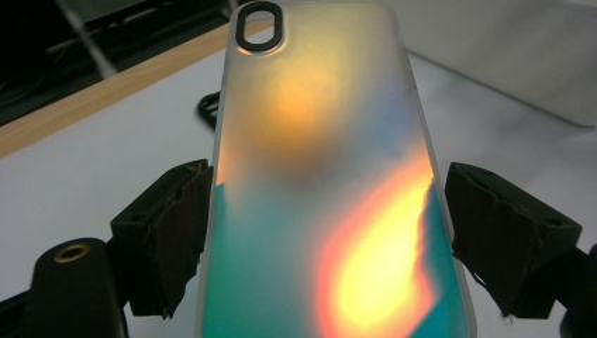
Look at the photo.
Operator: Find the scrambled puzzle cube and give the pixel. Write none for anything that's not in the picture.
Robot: none
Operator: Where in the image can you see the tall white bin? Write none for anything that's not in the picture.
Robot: none
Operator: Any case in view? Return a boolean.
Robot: true
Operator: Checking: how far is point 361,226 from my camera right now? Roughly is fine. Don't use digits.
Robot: eight centimetres
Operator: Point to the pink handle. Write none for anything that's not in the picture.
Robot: none
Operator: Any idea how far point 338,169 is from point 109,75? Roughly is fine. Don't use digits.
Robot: one hundred seventy-three centimetres
